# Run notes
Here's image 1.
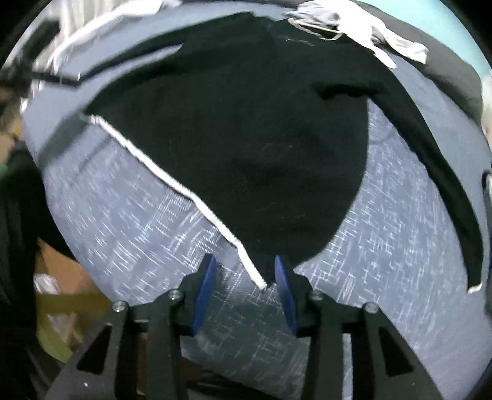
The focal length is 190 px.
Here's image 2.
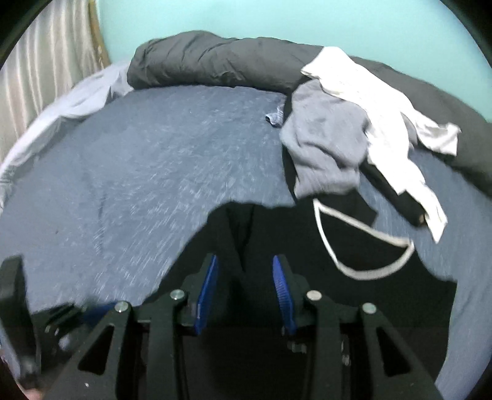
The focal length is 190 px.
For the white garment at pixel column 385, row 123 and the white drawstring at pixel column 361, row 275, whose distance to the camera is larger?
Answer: The white garment.
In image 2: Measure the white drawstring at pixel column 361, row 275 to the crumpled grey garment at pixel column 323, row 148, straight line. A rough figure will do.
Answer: 19 centimeters.
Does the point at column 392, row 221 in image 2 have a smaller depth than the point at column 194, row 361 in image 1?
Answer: No.
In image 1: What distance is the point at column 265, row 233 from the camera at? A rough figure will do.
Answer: 14 centimeters.
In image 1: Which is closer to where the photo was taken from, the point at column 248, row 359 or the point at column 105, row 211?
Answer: The point at column 248, row 359.
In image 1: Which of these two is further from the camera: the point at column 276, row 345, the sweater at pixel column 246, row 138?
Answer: The sweater at pixel column 246, row 138.
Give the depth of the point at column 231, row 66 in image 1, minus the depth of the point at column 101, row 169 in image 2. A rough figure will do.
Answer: -11 centimeters.
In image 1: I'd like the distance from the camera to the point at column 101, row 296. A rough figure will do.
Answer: 11 centimeters.
